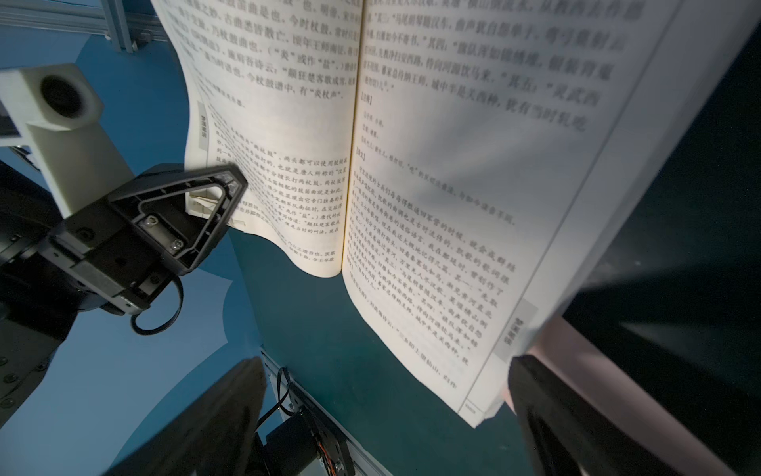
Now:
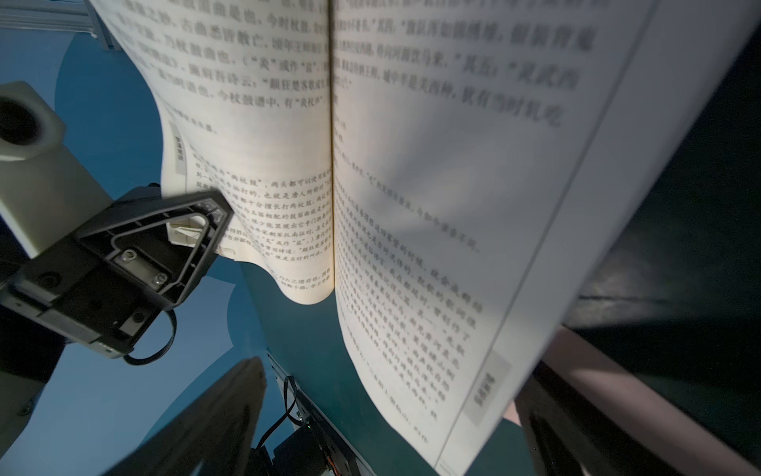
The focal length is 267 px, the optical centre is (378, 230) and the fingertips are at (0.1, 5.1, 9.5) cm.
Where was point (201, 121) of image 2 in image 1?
[234, 96]
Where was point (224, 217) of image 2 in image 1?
[239, 189]
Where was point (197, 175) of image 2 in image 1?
[218, 151]
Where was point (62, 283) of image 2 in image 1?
[95, 238]
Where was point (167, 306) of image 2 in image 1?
[181, 271]
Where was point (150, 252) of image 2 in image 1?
[169, 219]
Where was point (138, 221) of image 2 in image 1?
[163, 189]
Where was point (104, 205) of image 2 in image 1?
[130, 178]
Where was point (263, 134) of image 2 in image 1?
[280, 113]
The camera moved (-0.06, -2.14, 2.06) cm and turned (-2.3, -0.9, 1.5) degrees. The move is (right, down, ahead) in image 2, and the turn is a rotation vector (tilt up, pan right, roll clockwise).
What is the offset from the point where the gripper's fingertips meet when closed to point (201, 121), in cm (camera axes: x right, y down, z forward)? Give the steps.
Same point in image 1: (234, 96)
Lens distortion: small, but non-square pixels can throw off triangulation
Estimated depth ≈ 9.9 cm
Right of the camera ≈ -6.6 cm
Down from the camera ≈ -3.8 cm
Offset = (right, down, depth) − fingertips = (-6.6, -3.8, 9.9) − (0.1, 5.1, 9.5) = (-6.7, -8.9, 0.4) cm
Is that point where the fingertips would close? no
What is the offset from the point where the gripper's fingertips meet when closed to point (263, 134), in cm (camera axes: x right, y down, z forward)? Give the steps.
Same point in image 1: (280, 113)
Lens distortion: small, but non-square pixels can throw off triangulation
Estimated depth ≈ 10.2 cm
Right of the camera ≈ -4.4 cm
Down from the camera ≈ -3.4 cm
Offset = (right, down, depth) − fingertips = (-4.4, -3.4, 10.2) − (0.1, 5.1, 9.5) = (-4.5, -8.5, 0.7) cm
Is that point where the fingertips would close? no
